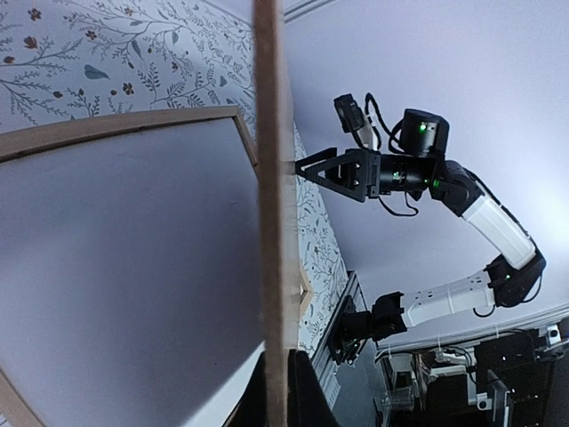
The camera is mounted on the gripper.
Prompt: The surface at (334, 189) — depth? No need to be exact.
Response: about 376 millimeters

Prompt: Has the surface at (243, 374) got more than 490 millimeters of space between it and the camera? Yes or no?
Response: no

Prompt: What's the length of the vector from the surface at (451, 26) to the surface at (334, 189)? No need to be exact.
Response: about 590 millimeters

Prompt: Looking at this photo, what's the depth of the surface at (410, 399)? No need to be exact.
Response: about 770 millimeters

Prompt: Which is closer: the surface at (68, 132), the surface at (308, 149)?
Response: the surface at (68, 132)

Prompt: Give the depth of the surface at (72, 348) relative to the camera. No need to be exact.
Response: about 178 millimeters

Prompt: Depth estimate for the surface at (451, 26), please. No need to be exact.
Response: about 577 millimeters

